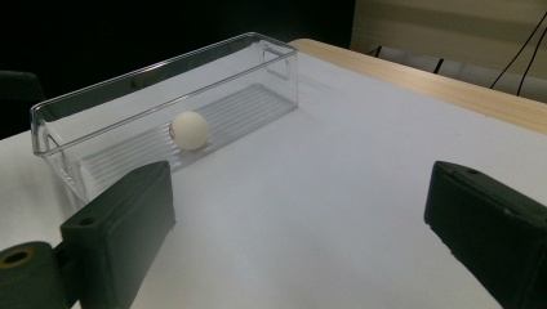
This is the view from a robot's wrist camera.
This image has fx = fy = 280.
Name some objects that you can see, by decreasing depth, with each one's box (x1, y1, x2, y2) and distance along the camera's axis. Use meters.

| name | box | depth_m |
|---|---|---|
| white ball | [170, 112, 209, 151] | 0.266 |
| clear plastic bin | [31, 33, 298, 203] | 0.215 |

